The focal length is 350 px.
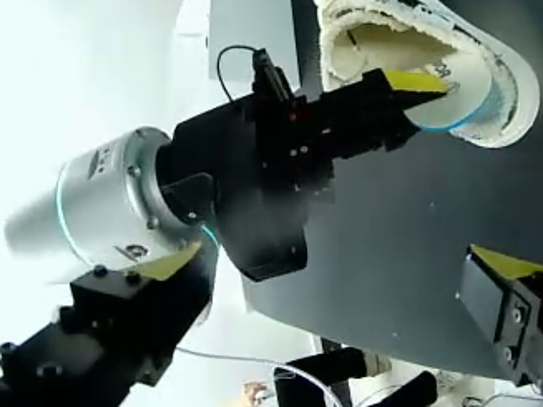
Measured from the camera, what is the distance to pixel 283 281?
2.026 ft

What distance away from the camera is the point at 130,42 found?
1.56m

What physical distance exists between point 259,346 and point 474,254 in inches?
73.24

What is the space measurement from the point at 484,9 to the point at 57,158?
1716mm

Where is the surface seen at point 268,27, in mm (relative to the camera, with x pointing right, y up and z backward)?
(-12, 260, -478)

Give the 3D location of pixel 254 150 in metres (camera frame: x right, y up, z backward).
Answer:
(-0.009, 0.028, -0.187)

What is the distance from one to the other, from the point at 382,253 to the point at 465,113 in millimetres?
216

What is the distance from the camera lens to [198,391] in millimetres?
1618

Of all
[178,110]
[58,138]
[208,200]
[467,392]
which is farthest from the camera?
[58,138]

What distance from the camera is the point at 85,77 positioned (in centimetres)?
148.1

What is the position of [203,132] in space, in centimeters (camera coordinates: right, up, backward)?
(-4.3, 4.3, -21.3)

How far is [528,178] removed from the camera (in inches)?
8.01

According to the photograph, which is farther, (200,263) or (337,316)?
(337,316)

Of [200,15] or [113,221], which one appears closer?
[113,221]

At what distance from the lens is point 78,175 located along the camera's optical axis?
226mm

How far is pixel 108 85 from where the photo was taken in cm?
153.0

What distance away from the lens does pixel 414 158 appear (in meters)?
0.31

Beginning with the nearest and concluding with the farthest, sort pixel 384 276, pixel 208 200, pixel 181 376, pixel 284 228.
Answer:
pixel 284 228 → pixel 208 200 → pixel 384 276 → pixel 181 376

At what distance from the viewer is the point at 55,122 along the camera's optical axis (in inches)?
56.19

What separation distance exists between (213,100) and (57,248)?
0.34 m

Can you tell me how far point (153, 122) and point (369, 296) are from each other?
1.50 meters

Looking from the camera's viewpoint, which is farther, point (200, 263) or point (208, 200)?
point (208, 200)

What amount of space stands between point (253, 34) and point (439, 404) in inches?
59.68
